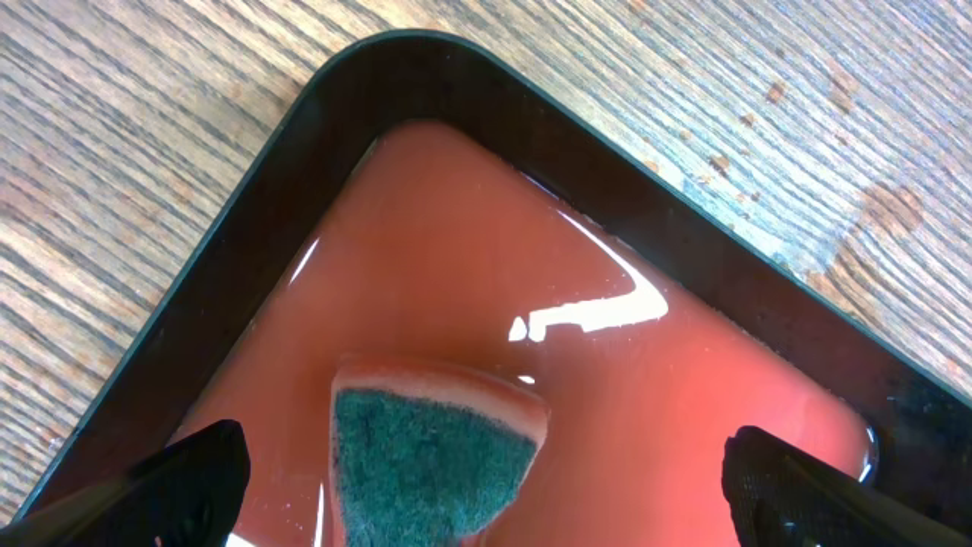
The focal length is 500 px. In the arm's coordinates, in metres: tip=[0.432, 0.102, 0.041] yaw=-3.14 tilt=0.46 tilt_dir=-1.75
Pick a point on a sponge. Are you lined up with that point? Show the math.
Sponge: at (436, 427)
Where the gripper would land: (477, 427)
Offset right in the picture ≈ -0.009 m
Offset up in the picture ≈ 0.000 m
Picture right, in the arm's axes = (cos(yaw), sin(yaw)) = (cos(-3.14), sin(-3.14)) = (-1.000, -0.002)
Picture up, in the arm's axes = (-sin(yaw), cos(yaw)) = (0.002, -1.000)
Move = offset right × picture right + offset up × picture up = -0.009 × (-1.000, -0.002) + 0.000 × (0.002, -1.000) = (0.009, 0.000) m
New position = tip + move = (0.432, 0.102) + (0.009, 0.000) = (0.441, 0.102) m
Distance to move = √(0.009² + 0.000²) = 0.009 m
Lined up (within 0.02 m)? 0.009 < 0.02, so yes
